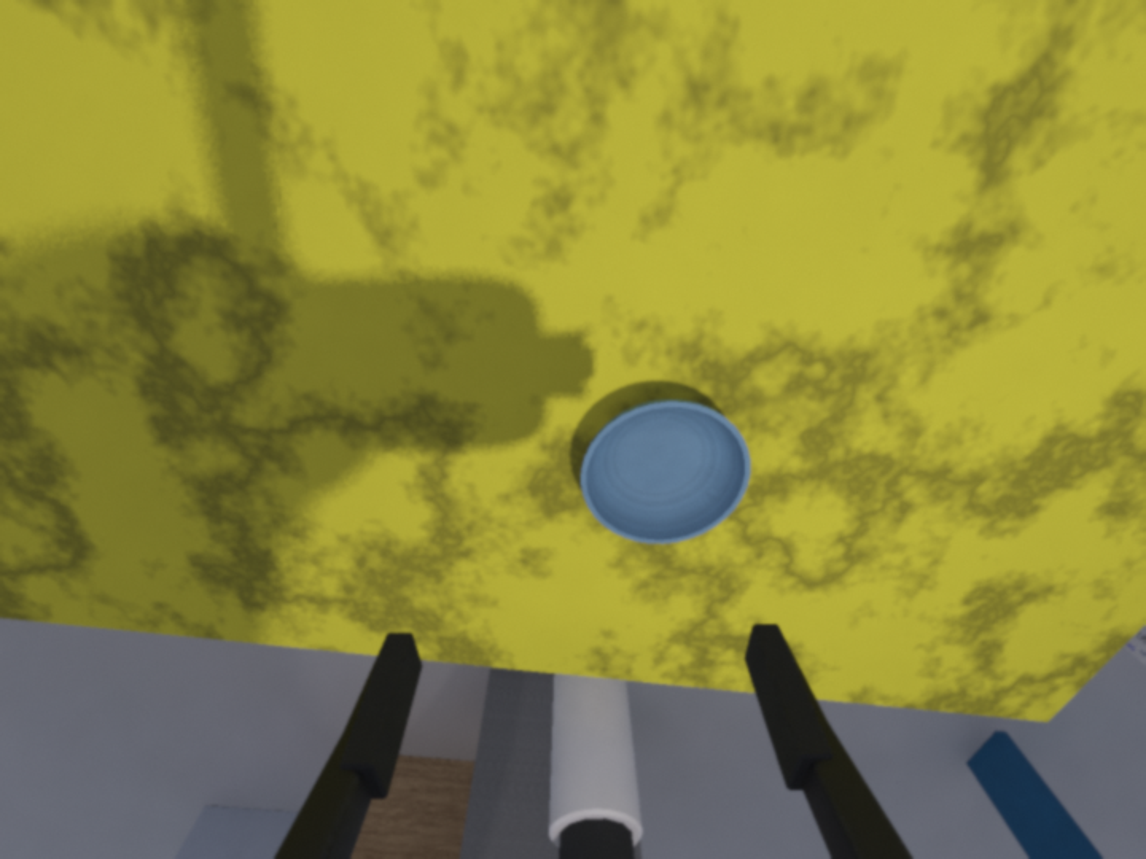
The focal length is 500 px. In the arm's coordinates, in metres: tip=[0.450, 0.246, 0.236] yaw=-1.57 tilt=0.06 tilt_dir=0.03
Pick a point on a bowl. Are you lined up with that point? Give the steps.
Bowl: pixel (666, 471)
Where the gripper would land: (576, 378)
Error right in the image ≈ 0.053 m
Error up in the image ≈ -0.061 m
Image right, in the arm's axes = (cos(yaw), sin(yaw)) = (cos(-1.57), sin(-1.57)) = (0.001, -1.000)
Image up, in the arm's axes = (-sin(yaw), cos(yaw)) = (1.000, 0.001)
Move = error right · image right + error up · image up = 0.053 · (0.001, -1.000) + (-0.061) · (1.000, 0.001) = (-0.061, -0.053) m
Goal = tip + move = (0.450, 0.246) + (-0.061, -0.053) = (0.389, 0.193) m
Length of the move = √((-0.061)² + (-0.053)²) = 0.081 m
Lined up (within 0.02 m)? 0.081 ≥ 0.02, so no
